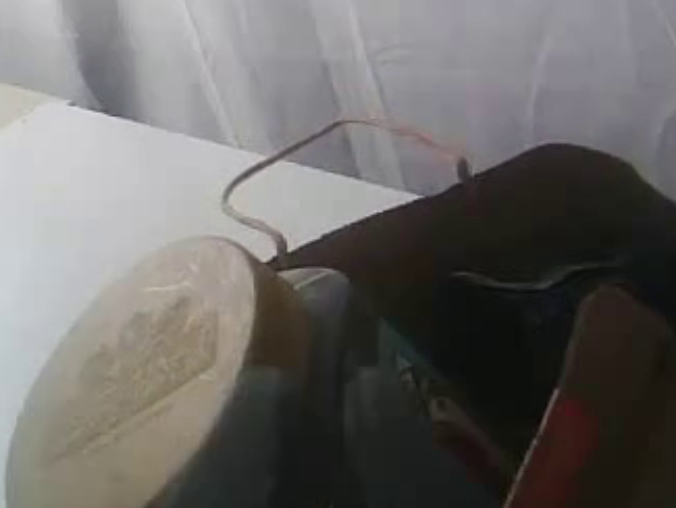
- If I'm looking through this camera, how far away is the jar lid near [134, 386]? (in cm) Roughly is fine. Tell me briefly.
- I'd estimate 28cm.
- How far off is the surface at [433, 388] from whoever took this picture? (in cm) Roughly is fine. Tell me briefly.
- It's 32cm away.
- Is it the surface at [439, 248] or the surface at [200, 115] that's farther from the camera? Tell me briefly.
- The surface at [200, 115] is more distant.
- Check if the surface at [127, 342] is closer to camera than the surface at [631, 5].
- Yes.
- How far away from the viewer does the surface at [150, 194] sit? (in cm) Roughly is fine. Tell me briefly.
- About 100cm from the camera.
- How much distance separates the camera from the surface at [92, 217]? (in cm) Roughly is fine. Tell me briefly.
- Maybe 99cm.
